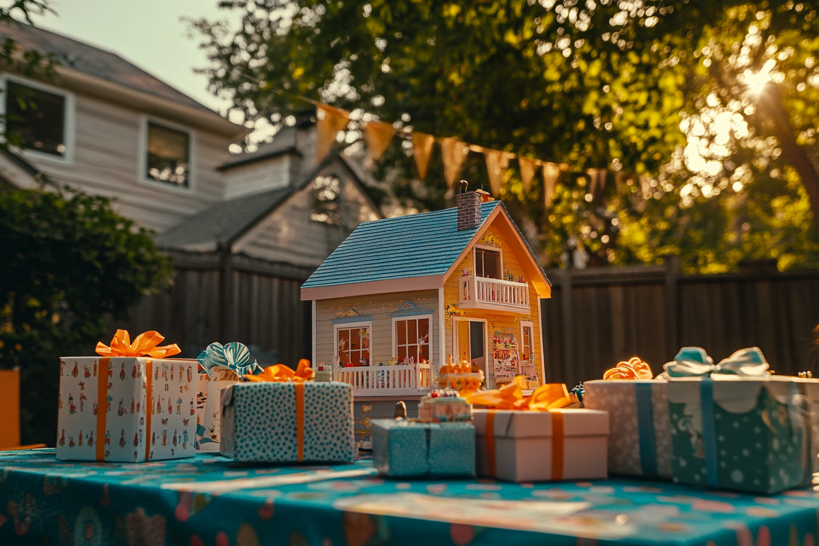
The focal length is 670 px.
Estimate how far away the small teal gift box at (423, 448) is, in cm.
160.5
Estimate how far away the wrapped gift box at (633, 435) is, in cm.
167.8
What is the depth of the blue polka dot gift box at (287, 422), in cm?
189.6
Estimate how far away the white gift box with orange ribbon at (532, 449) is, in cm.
161.3
